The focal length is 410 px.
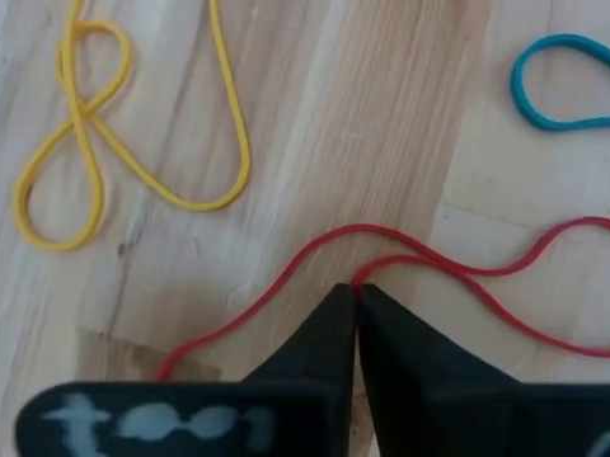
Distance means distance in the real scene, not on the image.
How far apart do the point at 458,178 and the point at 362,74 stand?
0.034 metres

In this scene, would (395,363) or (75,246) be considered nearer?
(395,363)

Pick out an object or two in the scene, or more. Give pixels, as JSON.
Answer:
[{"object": "red band", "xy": [605, 229]}]

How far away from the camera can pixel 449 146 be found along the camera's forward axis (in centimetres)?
9.9

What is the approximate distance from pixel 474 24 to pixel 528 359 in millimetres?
81

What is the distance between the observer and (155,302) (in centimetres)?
9.9

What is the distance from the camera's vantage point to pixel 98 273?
99 millimetres

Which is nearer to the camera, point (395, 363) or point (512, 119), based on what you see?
point (395, 363)

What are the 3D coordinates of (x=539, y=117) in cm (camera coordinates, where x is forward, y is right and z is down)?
(9.7, 5.7, -2.7)

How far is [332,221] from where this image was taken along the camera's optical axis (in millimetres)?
98

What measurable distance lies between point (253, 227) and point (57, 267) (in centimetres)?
4.8

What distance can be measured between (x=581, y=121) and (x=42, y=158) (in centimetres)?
13.2

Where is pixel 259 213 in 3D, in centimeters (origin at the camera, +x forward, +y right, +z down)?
(9.8, -1.1, -0.3)

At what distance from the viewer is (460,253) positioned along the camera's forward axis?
0.098 metres

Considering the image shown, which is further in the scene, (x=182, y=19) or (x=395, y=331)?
(x=182, y=19)

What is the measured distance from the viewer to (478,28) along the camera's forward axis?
9.9 cm

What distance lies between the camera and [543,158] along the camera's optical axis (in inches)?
3.84

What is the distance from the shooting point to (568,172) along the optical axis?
3.82 inches
